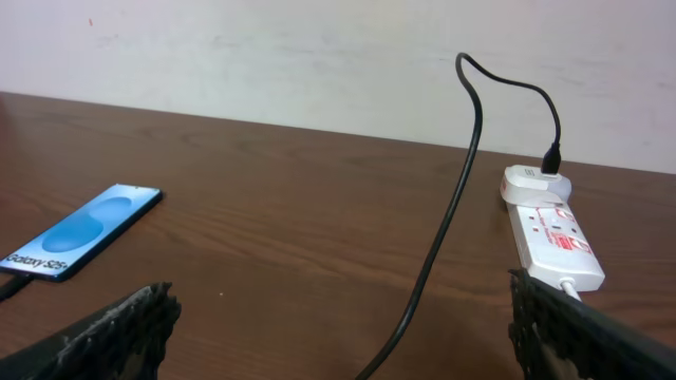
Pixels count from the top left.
Pixel (526, 68) appears at a camera distance of fifty-one centimetres.
Looking through the camera, pixel (465, 299) is about thirty-one centimetres away.
The depth of pixel (94, 350) is seven centimetres.
